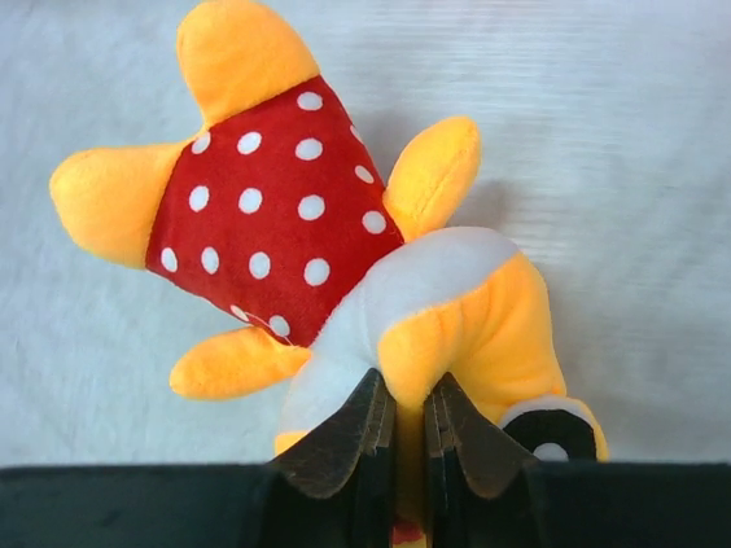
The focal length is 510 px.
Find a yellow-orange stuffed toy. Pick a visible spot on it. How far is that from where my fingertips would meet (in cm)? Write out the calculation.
Where the fingertips would meet: pixel (402, 373), depth ≈ 14.9 cm
Yellow-orange stuffed toy: pixel (266, 214), depth ≈ 15.4 cm
Forward = object depth − fingertip depth = 15.4 − 14.9 = 0.5 cm
Right of the fingertips ≈ -4.1 cm
Down from the fingertips ≈ -4.7 cm
Straight-line distance = √(forward² + right² + down²) = √(0.5² + (-4.1)² + (-4.7)²) = 6.3 cm
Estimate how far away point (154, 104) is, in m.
0.268
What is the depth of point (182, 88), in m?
0.263
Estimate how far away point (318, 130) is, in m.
0.160
